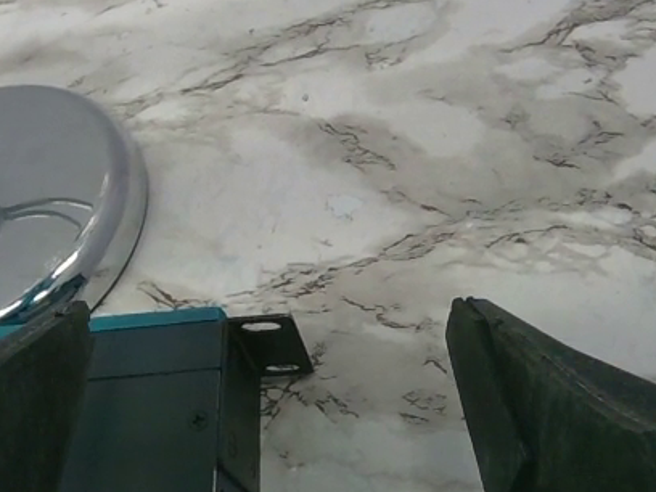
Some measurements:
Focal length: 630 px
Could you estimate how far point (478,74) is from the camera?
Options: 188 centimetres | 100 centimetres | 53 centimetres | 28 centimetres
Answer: 28 centimetres
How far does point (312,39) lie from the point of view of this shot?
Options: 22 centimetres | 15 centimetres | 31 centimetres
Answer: 31 centimetres
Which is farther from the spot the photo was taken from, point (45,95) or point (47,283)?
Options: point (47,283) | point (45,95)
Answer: point (45,95)
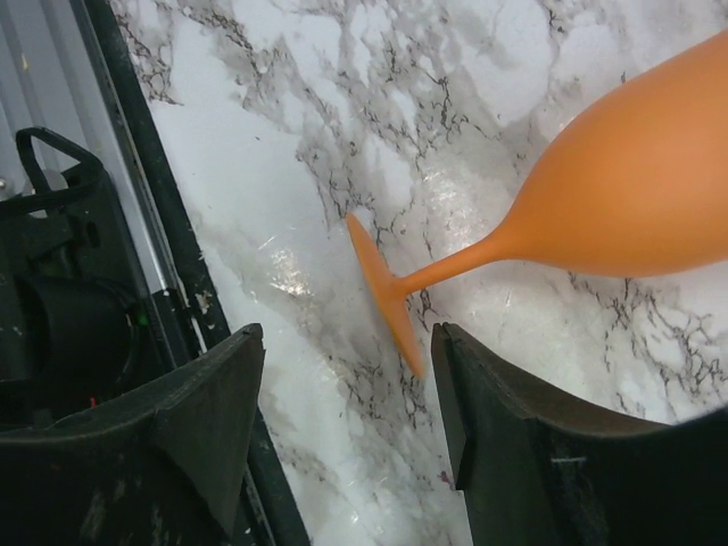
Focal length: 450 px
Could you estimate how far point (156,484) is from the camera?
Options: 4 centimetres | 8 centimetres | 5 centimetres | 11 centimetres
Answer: 8 centimetres
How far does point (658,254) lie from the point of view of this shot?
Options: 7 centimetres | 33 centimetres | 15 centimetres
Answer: 15 centimetres
